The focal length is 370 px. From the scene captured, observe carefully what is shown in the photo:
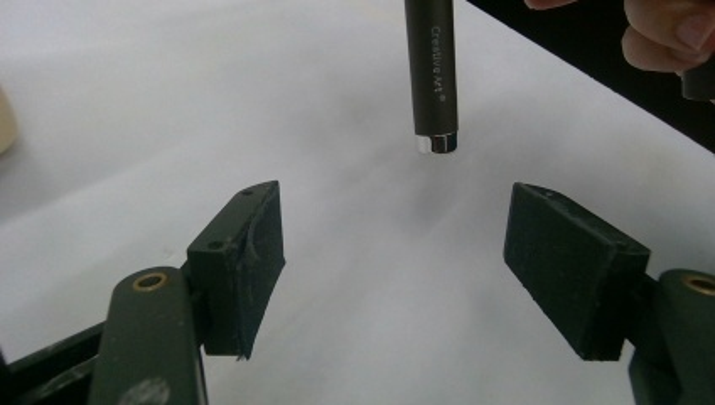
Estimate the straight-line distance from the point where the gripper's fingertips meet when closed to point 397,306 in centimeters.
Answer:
7.4

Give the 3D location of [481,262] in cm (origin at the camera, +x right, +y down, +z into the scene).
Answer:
(6.7, 3.2, 19.7)

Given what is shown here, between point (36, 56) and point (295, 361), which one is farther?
point (36, 56)

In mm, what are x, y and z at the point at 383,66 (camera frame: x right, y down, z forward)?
(20, -105, 281)

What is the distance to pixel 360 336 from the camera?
156 mm

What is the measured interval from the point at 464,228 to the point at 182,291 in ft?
0.554

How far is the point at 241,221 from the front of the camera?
0.261 ft

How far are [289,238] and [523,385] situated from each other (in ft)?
0.413

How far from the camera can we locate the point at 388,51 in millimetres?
295

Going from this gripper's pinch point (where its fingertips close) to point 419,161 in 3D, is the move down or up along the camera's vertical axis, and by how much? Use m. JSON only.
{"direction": "up", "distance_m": 0.028}

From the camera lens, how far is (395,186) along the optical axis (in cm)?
21.2

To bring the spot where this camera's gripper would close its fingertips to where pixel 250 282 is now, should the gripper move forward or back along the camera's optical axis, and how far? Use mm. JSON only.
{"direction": "back", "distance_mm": 33}

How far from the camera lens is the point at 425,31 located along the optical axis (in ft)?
0.461

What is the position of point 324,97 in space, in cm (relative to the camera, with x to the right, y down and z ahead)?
(-2.2, -7.0, 24.2)

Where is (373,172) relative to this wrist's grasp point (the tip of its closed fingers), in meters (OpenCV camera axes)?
(-0.001, -0.019, 0.103)

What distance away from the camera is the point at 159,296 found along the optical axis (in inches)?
2.55

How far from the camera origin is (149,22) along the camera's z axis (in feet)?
0.780

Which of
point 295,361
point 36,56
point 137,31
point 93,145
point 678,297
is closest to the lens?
point 678,297

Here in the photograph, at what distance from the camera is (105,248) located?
14.8cm

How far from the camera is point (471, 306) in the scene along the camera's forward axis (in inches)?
7.08

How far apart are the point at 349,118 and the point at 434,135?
0.093 metres

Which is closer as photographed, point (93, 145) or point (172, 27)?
point (93, 145)

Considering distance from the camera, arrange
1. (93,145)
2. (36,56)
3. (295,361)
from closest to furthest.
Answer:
(295,361) → (93,145) → (36,56)

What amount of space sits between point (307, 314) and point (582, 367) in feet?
0.449

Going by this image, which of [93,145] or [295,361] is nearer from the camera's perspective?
[295,361]

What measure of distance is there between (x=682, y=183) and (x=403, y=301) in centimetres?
28.3

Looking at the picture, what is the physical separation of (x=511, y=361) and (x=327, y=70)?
8.37 inches
